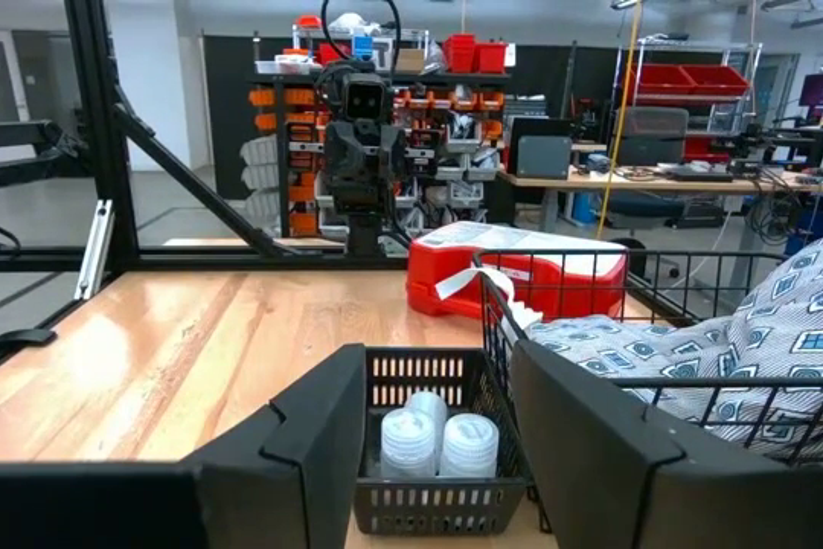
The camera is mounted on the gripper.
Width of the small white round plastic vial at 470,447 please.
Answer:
1.2 in.
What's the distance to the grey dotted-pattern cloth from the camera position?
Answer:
11.9 in.
